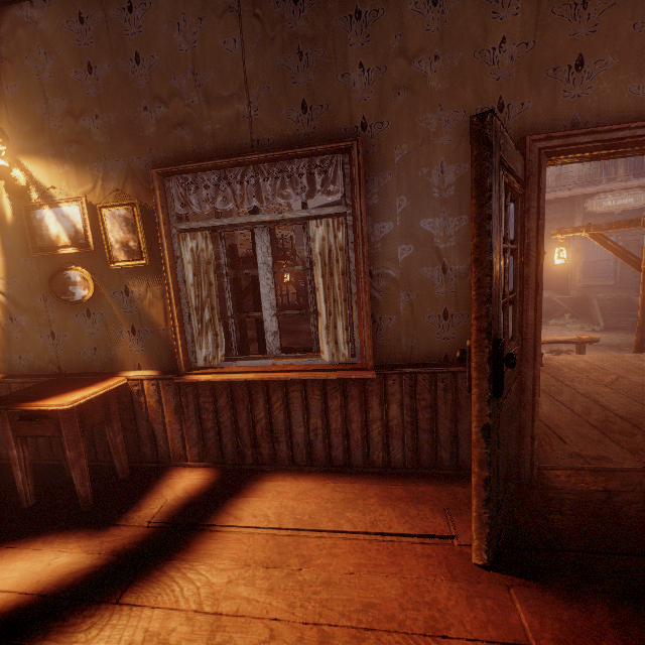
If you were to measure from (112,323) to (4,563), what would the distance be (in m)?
1.66

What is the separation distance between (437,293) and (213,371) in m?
1.82

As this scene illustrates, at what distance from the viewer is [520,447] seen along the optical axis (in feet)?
7.50

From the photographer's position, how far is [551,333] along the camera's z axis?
10.8 m

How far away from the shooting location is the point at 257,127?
2.30 meters

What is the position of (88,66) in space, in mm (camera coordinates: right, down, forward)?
(-1757, -1923, 2418)

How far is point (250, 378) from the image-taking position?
248 centimetres

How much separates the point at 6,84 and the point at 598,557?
16.7 feet

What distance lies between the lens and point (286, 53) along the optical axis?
7.21 feet

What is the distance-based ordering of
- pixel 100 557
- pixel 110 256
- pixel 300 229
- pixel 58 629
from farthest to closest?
pixel 300 229 > pixel 110 256 > pixel 100 557 > pixel 58 629

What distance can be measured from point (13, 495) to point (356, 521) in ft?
9.10

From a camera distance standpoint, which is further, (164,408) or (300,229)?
(300,229)

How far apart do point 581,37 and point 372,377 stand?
8.06 ft

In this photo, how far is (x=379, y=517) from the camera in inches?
80.9

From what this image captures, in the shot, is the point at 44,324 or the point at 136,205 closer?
the point at 136,205

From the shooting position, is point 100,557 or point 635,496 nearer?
point 100,557

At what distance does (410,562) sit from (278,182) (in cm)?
248

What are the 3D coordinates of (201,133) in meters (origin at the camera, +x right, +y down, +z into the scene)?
(-0.89, -1.39, 2.37)

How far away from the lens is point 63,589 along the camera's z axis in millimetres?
1751

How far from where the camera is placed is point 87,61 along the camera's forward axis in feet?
7.92

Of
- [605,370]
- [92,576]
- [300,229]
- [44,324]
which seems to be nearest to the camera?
[92,576]

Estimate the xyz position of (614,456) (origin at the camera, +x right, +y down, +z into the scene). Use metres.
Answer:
(2.27, 1.04, 2.51)

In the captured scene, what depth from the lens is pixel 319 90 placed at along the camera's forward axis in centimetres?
220
